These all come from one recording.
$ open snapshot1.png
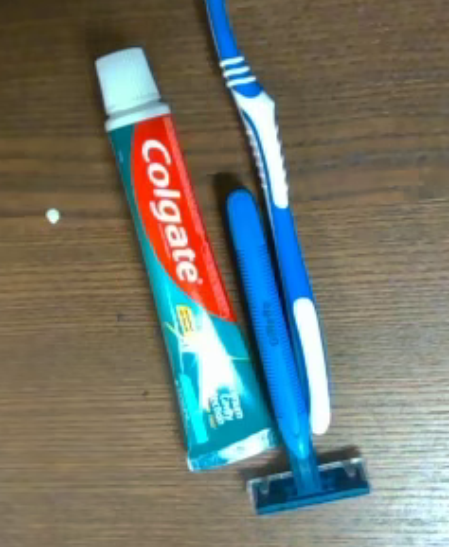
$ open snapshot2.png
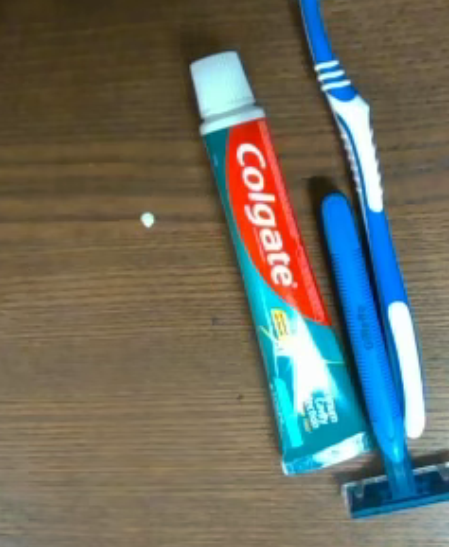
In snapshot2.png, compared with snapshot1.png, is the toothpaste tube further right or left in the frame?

right

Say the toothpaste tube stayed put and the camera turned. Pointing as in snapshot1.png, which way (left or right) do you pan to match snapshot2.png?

left

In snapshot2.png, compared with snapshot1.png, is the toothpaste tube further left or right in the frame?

right

